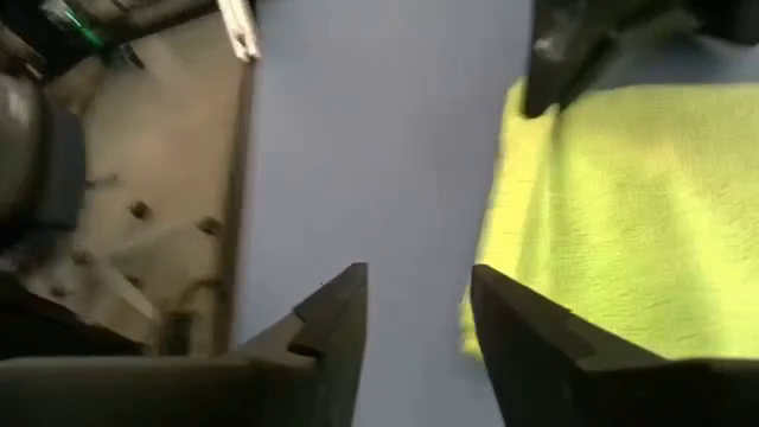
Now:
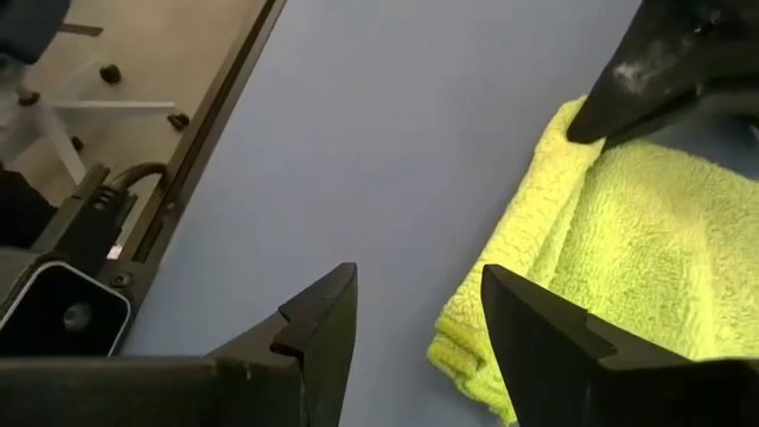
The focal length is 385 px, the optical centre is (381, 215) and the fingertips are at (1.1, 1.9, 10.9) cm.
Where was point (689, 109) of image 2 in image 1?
[613, 52]
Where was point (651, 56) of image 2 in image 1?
[558, 23]
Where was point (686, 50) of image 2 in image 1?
[583, 8]
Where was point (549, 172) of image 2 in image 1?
[514, 156]
